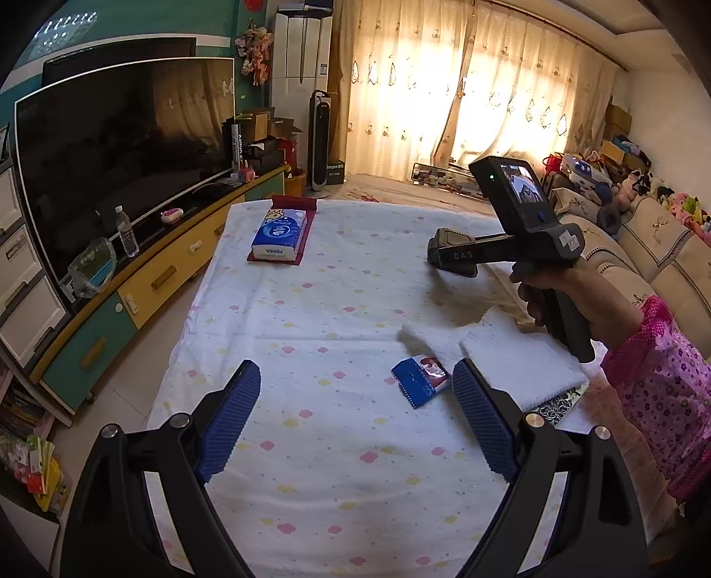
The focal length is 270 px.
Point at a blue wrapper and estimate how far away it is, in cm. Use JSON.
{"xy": [420, 379], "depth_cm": 19.9}
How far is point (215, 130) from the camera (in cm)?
137.5
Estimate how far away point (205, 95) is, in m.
1.149
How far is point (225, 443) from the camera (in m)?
0.072
